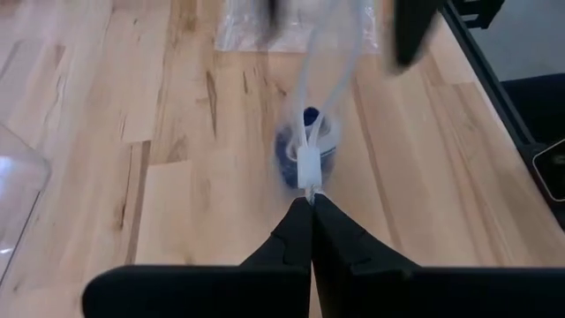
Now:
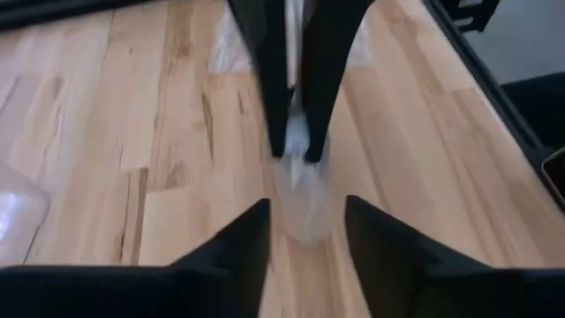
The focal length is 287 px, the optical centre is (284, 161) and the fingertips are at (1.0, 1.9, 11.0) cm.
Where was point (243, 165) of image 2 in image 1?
[245, 142]
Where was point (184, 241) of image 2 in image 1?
[184, 214]
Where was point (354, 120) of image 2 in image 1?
[357, 107]
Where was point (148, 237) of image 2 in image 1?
[149, 209]
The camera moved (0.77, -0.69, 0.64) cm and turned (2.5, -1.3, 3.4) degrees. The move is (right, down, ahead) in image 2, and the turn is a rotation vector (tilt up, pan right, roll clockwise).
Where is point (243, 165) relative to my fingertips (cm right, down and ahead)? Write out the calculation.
Same point in image 1: (245, 142)
Lens distortion: small
Corrected for the turn = (245, 142) rotated by (-2.5, 1.3, -3.4) degrees = (251, 157)
Shift in x = 251 - 243 = 8 px, too small to triangulate
Depth by eye ≈ 29.3 cm
Right of the camera = (x - centre x) · depth / focal length = (243 - 284) · 29.3 / 287 = -4.2 cm
Down from the camera = (y - centre y) · depth / focal length = (165 - 161) · 29.3 / 287 = 0.4 cm
From the fingertips = (right, down, depth) - fingertips = (-4.2, 0.4, 29.3) - (1.0, 1.9, 11.0) = (-5.2, -1.5, 18.3) cm
Is that point where the fingertips would close? no
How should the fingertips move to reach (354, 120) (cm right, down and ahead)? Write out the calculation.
Same point in image 1: (357, 107)
Lens distortion: small
Corrected for the turn = (357, 107) rotated by (-2.5, 1.3, -3.4) degrees = (360, 115)
Shift in x = 360 - 354 = 6 px, too small to triangulate
Depth by eye ≈ 30.3 cm
Right of the camera = (x - centre x) · depth / focal length = (354 - 284) · 30.3 / 287 = 7.4 cm
Down from the camera = (y - centre y) · depth / focal length = (120 - 161) · 30.3 / 287 = -4.3 cm
From the fingertips = (right, down, depth) - fingertips = (7.4, -4.3, 30.3) - (1.0, 1.9, 11.0) = (6.4, -6.2, 19.3) cm
Is that point where the fingertips would close? no
